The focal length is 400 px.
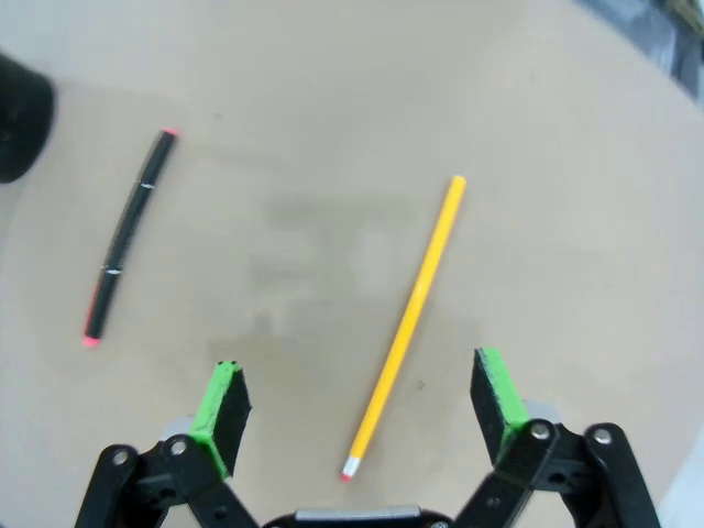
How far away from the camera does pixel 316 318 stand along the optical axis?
0.702 feet

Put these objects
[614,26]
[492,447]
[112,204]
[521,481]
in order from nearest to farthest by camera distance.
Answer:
[521,481], [492,447], [112,204], [614,26]

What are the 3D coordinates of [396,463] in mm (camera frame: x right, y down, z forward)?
(26, 114, 223)

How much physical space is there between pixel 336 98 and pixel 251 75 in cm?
5.1

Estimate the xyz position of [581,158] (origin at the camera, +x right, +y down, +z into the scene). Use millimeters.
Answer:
(148, -74, 222)

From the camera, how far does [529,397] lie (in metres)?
0.23

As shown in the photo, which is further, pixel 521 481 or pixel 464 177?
pixel 464 177

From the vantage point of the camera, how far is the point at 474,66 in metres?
0.21

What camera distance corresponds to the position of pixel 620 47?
0.729 ft

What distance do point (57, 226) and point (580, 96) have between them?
0.35 m

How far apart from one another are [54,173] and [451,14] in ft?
0.88

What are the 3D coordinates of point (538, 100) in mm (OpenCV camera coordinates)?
(117, -110, 218)

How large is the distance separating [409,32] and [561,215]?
0.476 ft

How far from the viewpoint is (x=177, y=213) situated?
20.5cm

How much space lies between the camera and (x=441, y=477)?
226 millimetres

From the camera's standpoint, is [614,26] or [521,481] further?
[614,26]

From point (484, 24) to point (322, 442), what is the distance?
0.28 meters

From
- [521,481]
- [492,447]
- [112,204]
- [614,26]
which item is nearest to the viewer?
[521,481]

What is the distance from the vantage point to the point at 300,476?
0.716 feet

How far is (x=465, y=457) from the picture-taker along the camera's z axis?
0.742 feet

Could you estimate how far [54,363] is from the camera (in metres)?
0.20

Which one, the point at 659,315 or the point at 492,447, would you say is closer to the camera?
the point at 492,447

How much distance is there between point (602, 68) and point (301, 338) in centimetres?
27.6
